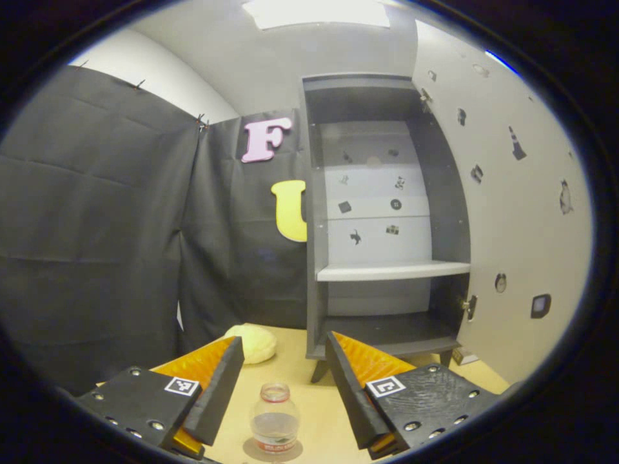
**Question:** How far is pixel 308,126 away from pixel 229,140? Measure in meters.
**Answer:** 0.890

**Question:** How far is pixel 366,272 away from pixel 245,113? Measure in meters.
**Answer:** 3.258

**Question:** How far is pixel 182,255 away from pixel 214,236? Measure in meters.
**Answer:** 0.240

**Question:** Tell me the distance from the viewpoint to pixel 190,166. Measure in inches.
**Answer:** 42.7

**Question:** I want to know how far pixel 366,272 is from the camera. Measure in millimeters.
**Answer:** 414

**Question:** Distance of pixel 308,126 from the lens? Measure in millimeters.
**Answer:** 462

